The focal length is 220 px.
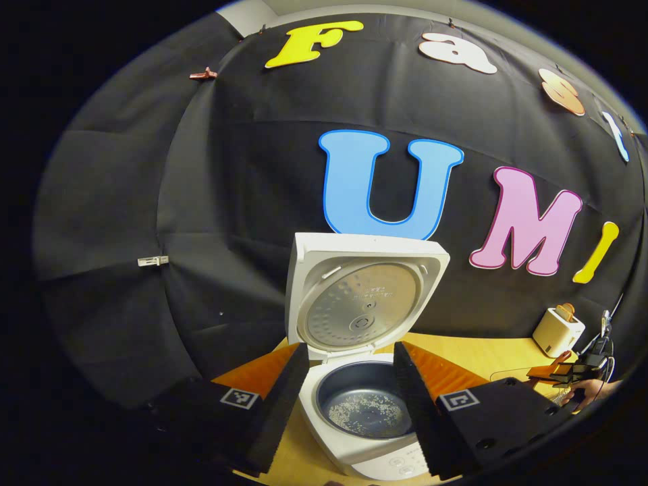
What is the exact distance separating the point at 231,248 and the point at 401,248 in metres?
0.563

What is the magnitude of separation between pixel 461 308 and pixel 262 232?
0.635 metres

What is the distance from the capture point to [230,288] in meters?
0.672

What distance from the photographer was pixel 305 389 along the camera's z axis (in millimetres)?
267

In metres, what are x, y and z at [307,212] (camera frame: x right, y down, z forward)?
(-0.043, -0.086, 0.544)

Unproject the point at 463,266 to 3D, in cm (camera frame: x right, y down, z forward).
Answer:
(35.7, 6.9, 47.0)

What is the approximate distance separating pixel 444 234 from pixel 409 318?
0.819ft

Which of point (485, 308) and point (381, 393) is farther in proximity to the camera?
point (485, 308)

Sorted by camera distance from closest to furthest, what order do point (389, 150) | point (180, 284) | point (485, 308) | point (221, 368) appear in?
point (389, 150)
point (485, 308)
point (180, 284)
point (221, 368)

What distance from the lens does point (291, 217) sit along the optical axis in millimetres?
563

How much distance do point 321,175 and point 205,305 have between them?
590mm

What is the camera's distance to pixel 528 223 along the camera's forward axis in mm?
363

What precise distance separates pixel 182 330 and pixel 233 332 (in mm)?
203

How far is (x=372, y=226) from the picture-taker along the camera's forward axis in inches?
19.74

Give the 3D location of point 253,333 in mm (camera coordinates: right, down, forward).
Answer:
(-280, 383, 731)

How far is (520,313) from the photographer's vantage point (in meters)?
0.454

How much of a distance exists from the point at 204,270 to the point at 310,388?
0.528m

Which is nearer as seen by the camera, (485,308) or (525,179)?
(525,179)

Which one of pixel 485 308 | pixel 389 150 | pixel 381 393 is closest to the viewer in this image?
pixel 381 393

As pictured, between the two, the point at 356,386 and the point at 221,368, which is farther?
the point at 221,368

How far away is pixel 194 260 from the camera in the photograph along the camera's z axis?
1.960 ft

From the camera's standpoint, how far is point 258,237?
61.7 cm

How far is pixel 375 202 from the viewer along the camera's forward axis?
48.5 cm
